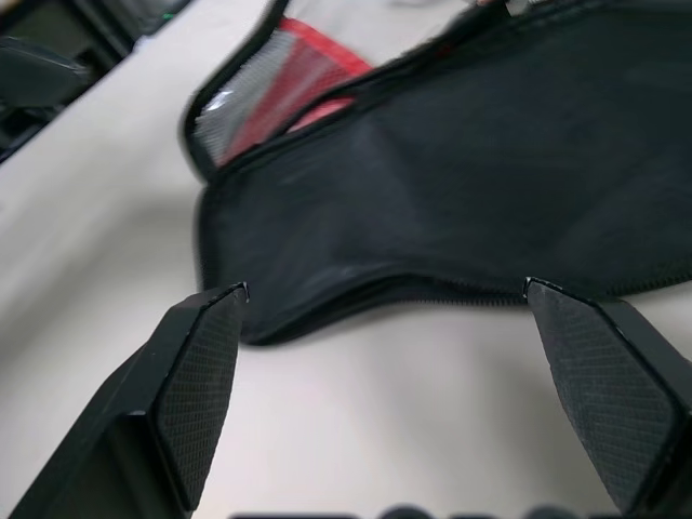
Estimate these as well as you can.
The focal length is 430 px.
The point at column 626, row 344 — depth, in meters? 0.068
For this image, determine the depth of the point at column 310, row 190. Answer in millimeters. 222
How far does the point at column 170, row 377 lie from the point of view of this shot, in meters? 0.063
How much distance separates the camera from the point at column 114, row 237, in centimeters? 27.6
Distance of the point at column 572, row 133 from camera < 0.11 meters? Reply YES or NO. NO
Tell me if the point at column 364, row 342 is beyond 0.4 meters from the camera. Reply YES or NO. NO
